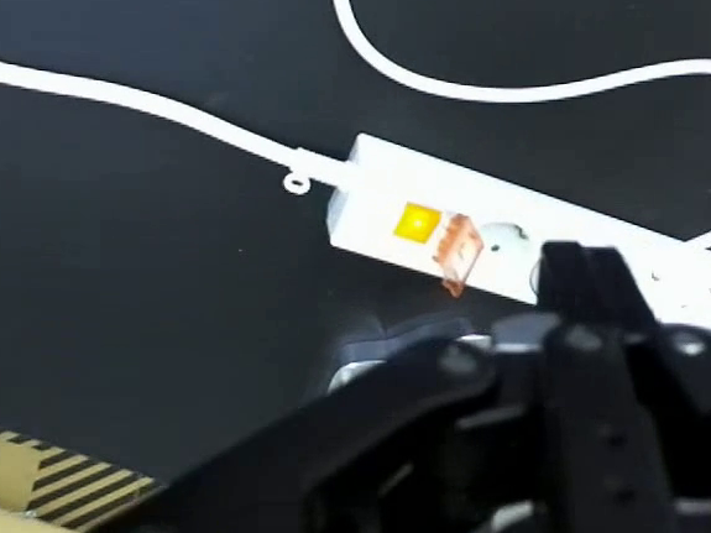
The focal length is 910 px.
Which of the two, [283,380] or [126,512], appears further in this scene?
[283,380]

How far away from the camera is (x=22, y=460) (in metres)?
1.487

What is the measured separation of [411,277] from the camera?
52.6 centimetres

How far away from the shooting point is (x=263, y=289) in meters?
0.524

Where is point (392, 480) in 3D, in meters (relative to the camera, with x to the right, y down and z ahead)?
(0.005, 0.026, 0.111)

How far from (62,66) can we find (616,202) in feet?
0.993

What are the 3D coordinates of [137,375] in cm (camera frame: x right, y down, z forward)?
(-12.7, 6.3, 55.2)

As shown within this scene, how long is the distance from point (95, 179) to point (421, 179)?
6.62 inches

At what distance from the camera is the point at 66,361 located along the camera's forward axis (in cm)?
54.2

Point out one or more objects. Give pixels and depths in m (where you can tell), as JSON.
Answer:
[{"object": "white power strip", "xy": [678, 280], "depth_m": 0.500}, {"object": "thick supply cord", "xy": [119, 95]}]

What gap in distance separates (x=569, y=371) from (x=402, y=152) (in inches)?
14.30

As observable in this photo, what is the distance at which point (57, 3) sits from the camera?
1.398 ft

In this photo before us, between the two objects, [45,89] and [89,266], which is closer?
[45,89]

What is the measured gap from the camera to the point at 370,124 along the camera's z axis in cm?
46.9

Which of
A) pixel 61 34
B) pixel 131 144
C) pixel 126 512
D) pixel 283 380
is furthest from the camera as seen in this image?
pixel 283 380

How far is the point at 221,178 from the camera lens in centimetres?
48.2

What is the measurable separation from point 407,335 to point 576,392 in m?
0.437

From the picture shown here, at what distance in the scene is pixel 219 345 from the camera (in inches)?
21.39
